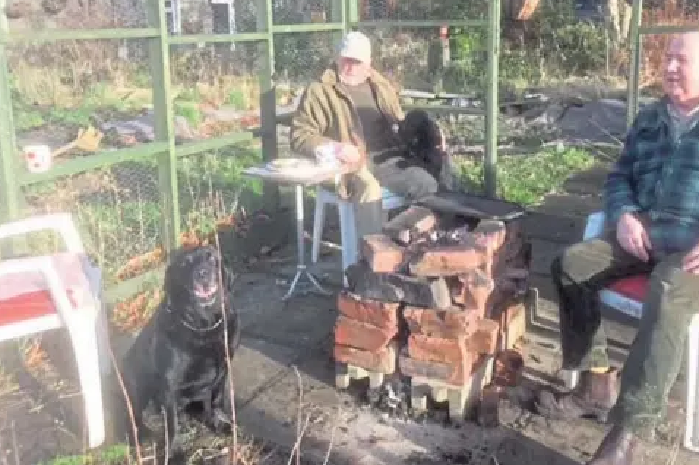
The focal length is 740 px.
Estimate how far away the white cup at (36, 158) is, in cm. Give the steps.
Opposite edges: (24, 158), (52, 158)
Physical size ≈ 12.6 cm
Size in pixels = 52 - 24 = 28 px
Distance from the camera = focal length * physical size / size in pixels = 740 * 12.6 / 28 = 333.0 cm
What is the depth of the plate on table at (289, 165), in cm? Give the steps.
Opposite edges: (265, 166), (313, 162)
Physical size ≈ 25.6 cm
Size in pixels = sqrt((313 - 265)^2 + (166 - 162)^2) = 48 px
Distance from the camera = focal length * physical size / size in pixels = 740 * 25.6 / 48 = 394.7 cm
